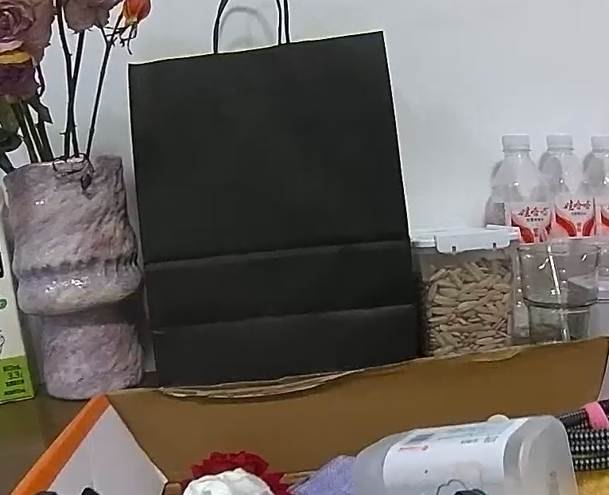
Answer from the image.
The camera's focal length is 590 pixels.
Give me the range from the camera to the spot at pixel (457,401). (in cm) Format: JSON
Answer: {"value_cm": 34.9}
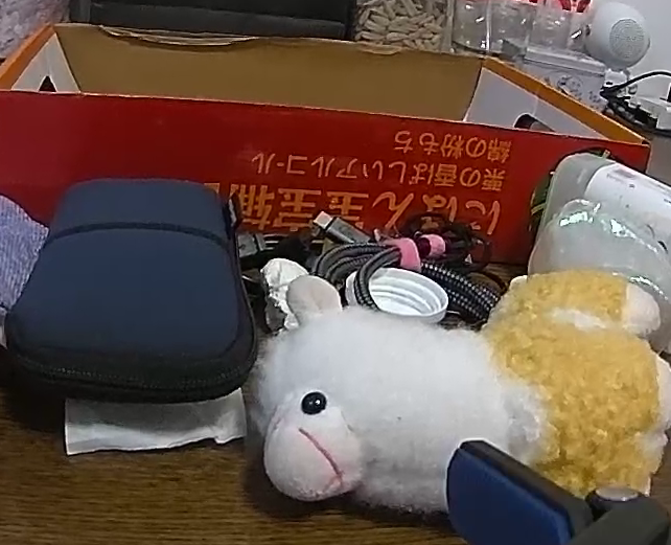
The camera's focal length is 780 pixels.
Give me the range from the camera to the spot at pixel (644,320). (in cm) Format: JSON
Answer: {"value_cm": 24.5}
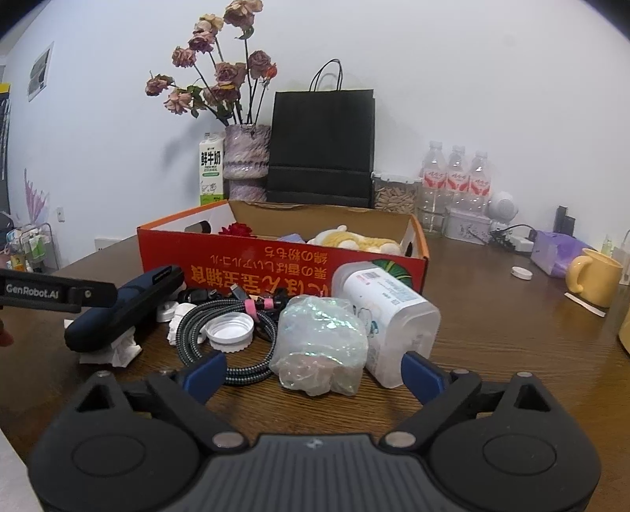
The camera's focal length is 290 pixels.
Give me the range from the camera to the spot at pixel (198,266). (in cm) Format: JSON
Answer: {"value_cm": 30.3}
